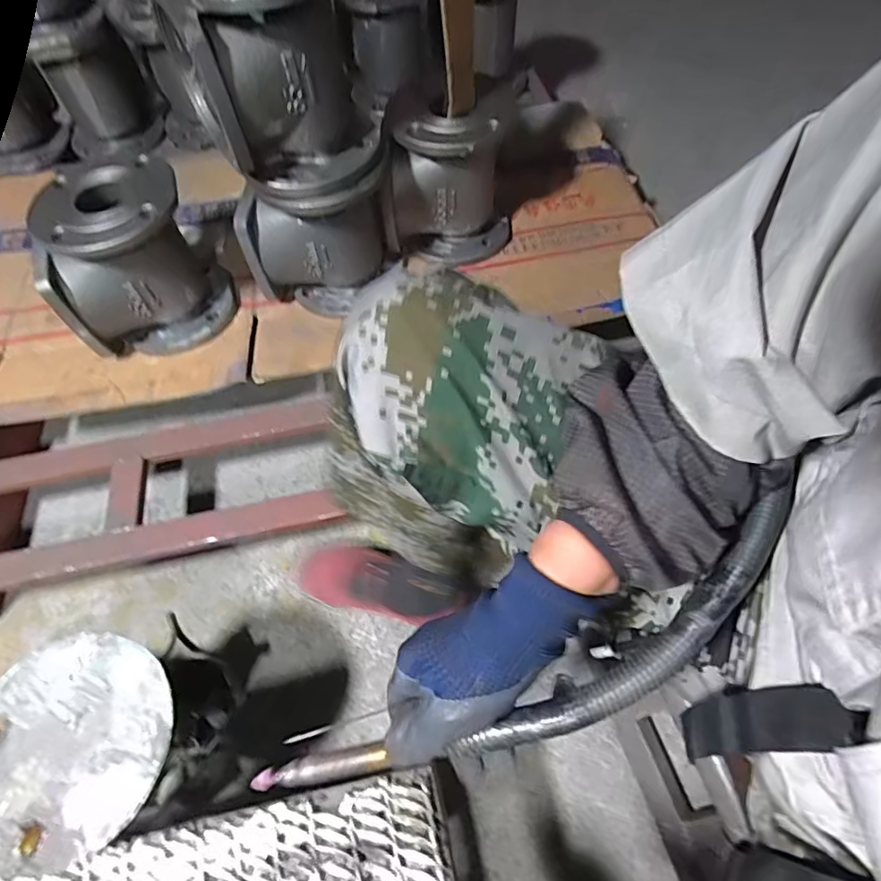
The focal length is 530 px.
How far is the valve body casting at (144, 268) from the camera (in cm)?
71.3
